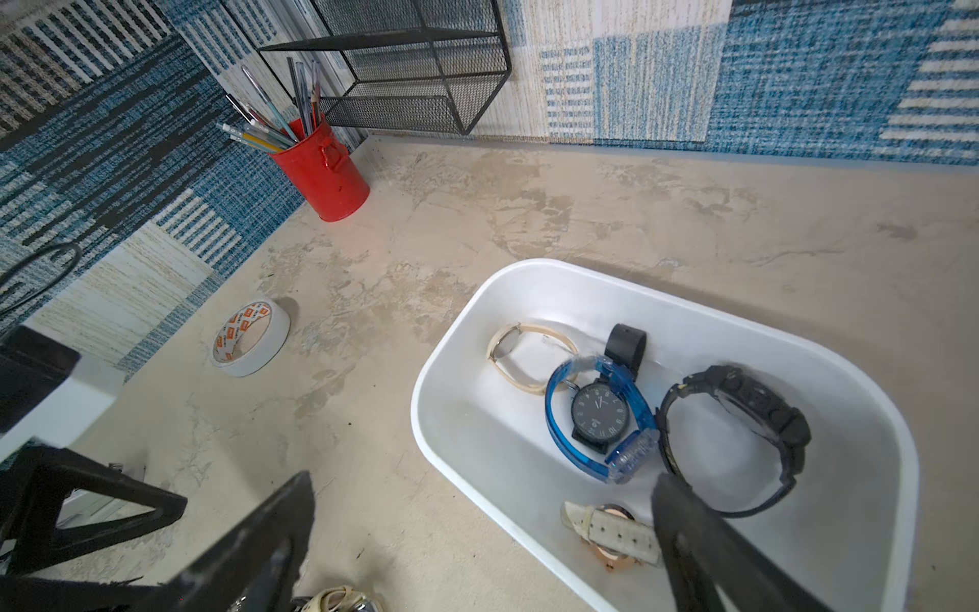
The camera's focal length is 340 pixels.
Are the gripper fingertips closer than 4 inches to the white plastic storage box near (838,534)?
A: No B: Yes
A
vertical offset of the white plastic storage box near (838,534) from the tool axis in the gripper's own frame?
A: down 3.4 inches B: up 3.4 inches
A
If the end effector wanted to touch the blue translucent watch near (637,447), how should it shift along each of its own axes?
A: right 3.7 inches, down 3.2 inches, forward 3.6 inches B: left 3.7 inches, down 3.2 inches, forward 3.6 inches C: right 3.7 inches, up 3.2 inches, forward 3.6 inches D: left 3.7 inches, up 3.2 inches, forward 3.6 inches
A
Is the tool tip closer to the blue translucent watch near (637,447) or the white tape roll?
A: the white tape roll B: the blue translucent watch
B
